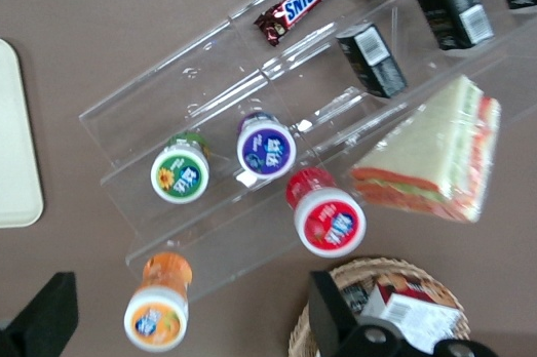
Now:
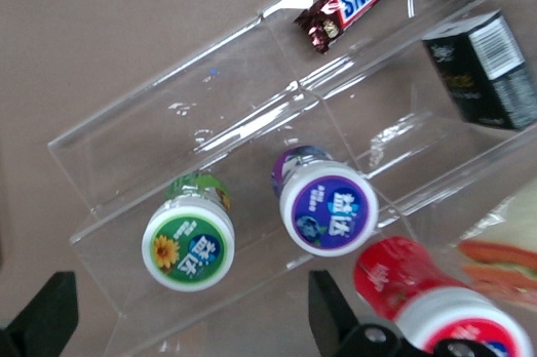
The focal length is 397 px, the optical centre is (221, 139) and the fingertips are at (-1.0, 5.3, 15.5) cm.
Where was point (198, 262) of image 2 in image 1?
[186, 184]
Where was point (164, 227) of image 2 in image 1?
[164, 163]
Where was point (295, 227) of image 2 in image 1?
[244, 161]
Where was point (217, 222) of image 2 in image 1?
[197, 159]
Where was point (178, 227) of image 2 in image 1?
[173, 162]
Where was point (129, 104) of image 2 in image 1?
[137, 85]
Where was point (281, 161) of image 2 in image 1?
[242, 123]
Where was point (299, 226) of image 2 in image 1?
[247, 160]
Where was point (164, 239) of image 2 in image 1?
[164, 170]
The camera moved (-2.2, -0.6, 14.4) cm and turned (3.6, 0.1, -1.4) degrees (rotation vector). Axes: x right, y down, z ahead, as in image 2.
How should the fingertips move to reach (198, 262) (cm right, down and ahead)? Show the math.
In image 1: (186, 184)
Lens distortion: small
Corrected for the turn = (186, 184) rotated by (-3.6, -0.1, 1.4) degrees = (184, 209)
Parallax in y = 209 − 262 = -53 px
Pixels from centre = 209 − 139 = 70 px
Depth = (focal length × move down − pixels from centre × move ahead) / parallax = (397 × (-0.6) − 70 × 14.4) / (-53) = (-238.2 − 1008) / (-53) = -1246.2 / (-53) = 23.5 cm
Right of the camera = (x − centre x) × depth / focal length = (198 − 221) × 23.5 / 397 = -1.4 cm
Down from the camera = (y − centre y) × depth / focal length = (262 − 139) × 23.5 / 397 = 7.3 cm
From the fingertips = (right, down, depth) − fingertips = (-1.4, 7.3, 23.5) − (-1.0, 5.3, 15.5) = (-0.4, 2.0, 8.0) cm
Is that point where the fingertips would close? no
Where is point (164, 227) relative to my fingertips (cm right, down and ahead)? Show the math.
In image 1: (164, 163)
Lens distortion: small
Corrected for the turn = (164, 163) rotated by (-3.6, -0.1, 1.4) degrees = (162, 187)
Parallax in y = 187 − 227 = -40 px
Pixels from centre = 187 − 139 = 48 px
Depth = (focal length × move down − pixels from centre × move ahead) / parallax = (397 × (-0.6) − 48 × 14.4) / (-40) = (-238.2 − 691.2) / (-40) = -929.4 / (-40) = 23.2 cm
Right of the camera = (x − centre x) × depth / focal length = (164 − 221) × 23.2 / 397 = -3.3 cm
Down from the camera = (y − centre y) × depth / focal length = (227 − 139) × 23.2 / 397 = 5.1 cm
From the fingertips = (right, down, depth) − fingertips = (-3.3, 5.1, 23.2) − (-1.0, 5.3, 15.5) = (-2.3, -0.2, 7.7) cm
Is that point where the fingertips would close? no
